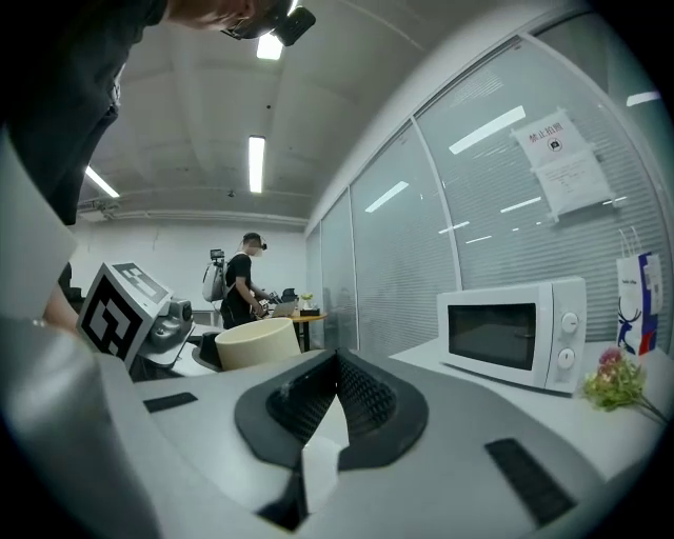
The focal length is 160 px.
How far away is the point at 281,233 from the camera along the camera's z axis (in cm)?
356.0

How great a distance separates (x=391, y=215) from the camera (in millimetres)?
1204

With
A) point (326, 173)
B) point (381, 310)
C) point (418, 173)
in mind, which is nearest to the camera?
point (418, 173)

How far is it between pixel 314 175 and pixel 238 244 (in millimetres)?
2205

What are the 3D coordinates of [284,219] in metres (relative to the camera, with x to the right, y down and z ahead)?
(-1.147, -1.147, 3.274)

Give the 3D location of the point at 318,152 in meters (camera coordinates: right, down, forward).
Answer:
(-0.348, -2.175, 2.478)

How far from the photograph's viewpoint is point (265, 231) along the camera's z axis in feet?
11.18

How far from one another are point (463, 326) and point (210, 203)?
4.49 meters

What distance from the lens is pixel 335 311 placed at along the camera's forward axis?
2123 millimetres

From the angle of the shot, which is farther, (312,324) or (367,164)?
(312,324)

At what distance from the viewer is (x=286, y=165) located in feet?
8.96

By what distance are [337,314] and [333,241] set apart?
1.00 meters

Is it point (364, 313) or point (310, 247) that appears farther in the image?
point (310, 247)

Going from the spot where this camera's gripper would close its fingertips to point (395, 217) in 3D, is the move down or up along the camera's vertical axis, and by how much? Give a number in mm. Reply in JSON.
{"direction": "up", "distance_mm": 479}

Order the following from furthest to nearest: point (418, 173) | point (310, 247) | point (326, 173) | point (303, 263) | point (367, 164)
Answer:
point (303, 263)
point (310, 247)
point (326, 173)
point (367, 164)
point (418, 173)

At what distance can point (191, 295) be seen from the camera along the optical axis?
8.450 feet

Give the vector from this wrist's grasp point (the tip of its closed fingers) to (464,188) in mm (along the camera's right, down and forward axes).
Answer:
(691, -503, 563)

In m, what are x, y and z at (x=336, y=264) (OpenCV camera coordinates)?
(-0.018, -0.101, 2.127)

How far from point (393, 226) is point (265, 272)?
2904 millimetres

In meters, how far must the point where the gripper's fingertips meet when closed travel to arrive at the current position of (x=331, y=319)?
2.22

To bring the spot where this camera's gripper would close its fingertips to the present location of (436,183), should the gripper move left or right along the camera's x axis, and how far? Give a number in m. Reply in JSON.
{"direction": "right", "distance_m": 0.615}

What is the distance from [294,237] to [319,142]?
2.09 m

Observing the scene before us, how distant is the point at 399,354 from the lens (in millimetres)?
609

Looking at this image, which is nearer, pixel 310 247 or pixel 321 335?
pixel 321 335

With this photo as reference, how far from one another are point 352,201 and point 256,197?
2760 millimetres

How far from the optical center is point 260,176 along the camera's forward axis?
203.6 cm

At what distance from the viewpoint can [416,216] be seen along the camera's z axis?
0.98 meters
